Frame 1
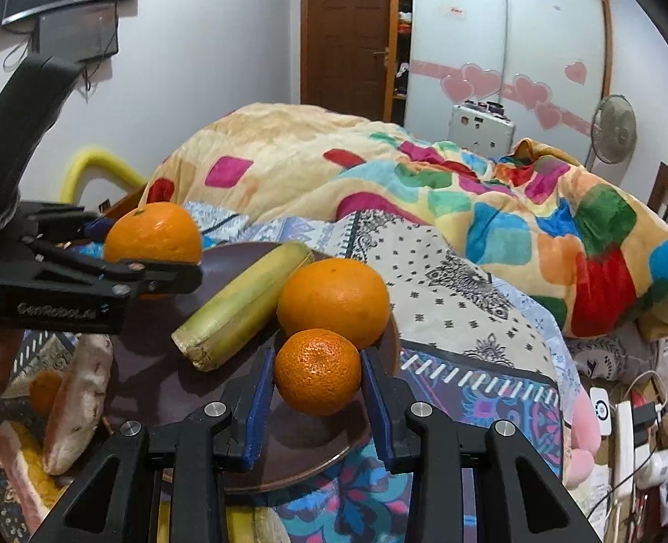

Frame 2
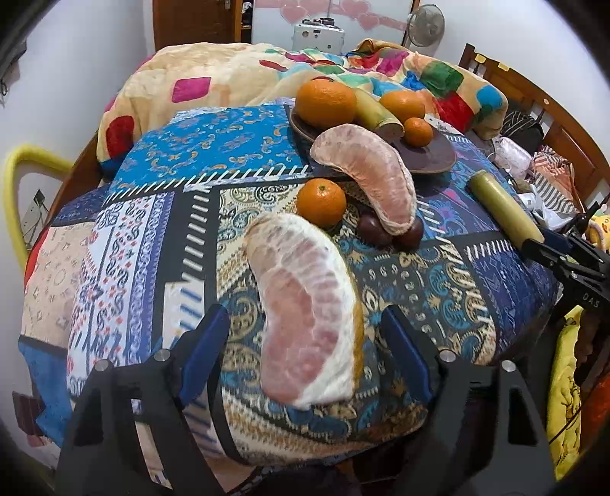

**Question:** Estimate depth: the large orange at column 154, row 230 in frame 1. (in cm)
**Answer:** 13.3

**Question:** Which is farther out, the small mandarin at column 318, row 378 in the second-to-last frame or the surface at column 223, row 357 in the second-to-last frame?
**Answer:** surface at column 223, row 357 in the second-to-last frame

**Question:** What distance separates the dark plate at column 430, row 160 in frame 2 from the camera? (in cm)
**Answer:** 21.6

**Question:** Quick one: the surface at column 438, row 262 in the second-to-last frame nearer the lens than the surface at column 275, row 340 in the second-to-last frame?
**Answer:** no

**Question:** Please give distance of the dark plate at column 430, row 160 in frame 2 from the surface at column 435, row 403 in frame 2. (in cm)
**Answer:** 23.7

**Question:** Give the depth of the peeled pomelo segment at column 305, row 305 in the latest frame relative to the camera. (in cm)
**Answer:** 10.5

